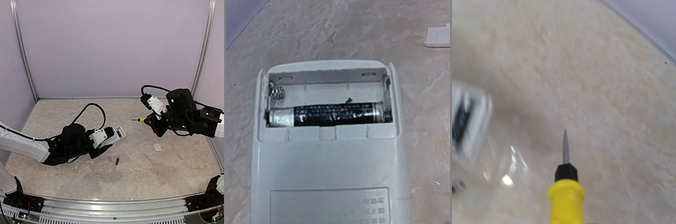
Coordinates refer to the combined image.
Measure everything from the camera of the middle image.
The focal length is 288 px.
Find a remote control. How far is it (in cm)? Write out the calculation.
Position in the image: (330, 183)
Opposite edges: (250, 184), (408, 182)
Span in pixels = √((408 - 250)² + (184 - 182)²) = 158 px
Physical span ≈ 5.2 cm
Depth = focal length · physical span / span in pixels = 288 · 5.2 / 158 = 9.5 cm
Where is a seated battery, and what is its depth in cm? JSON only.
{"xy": [326, 113], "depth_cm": 10.5}
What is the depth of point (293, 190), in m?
0.09
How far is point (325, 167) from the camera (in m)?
0.09
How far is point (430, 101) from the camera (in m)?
0.26
